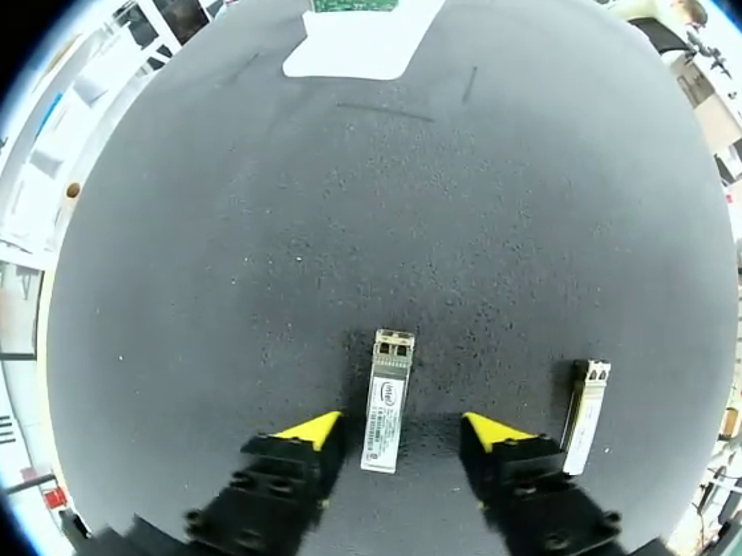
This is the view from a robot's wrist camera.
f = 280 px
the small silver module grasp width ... 1.3 centimeters
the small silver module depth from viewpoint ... 9.7 centimeters
